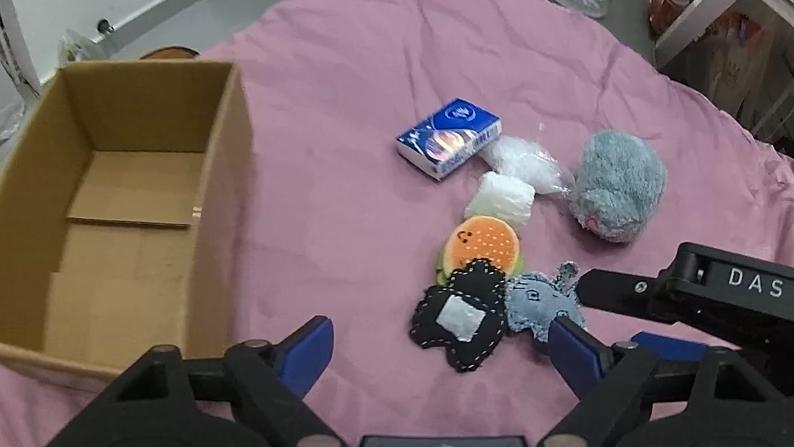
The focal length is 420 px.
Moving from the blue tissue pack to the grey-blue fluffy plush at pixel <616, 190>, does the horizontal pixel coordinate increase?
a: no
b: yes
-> b
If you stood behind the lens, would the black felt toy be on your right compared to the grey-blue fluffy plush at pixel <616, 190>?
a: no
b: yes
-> a
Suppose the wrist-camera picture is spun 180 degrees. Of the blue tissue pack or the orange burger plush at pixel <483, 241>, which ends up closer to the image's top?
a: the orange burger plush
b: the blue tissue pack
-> a
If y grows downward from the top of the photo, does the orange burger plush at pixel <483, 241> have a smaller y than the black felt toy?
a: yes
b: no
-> a
